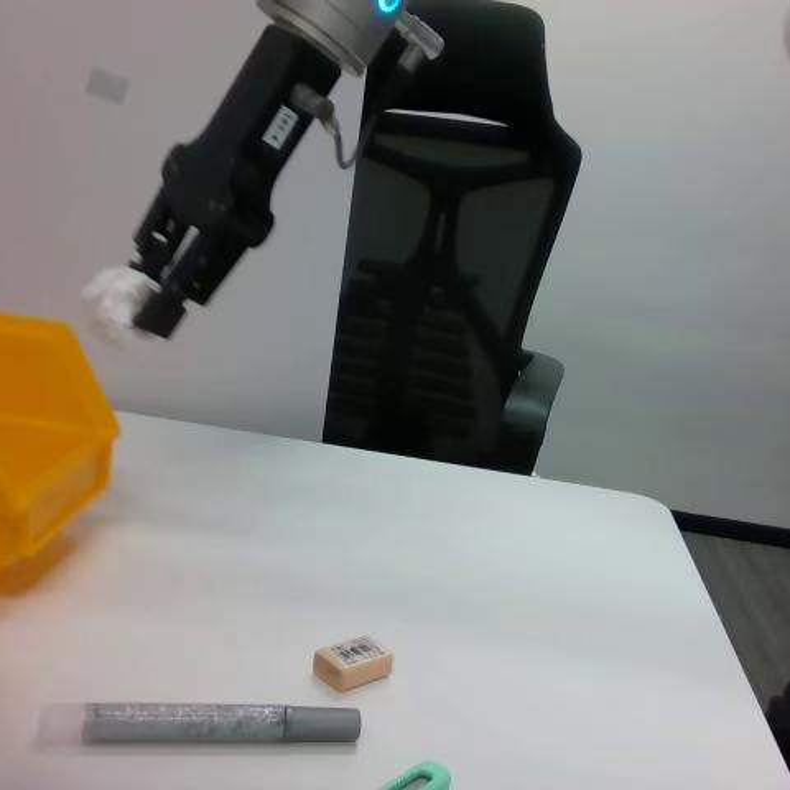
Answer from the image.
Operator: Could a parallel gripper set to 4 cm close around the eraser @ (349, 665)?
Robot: yes
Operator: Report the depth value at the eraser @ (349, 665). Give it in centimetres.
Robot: about 46.1 cm
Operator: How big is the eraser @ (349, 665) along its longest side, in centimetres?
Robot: about 3.7 cm
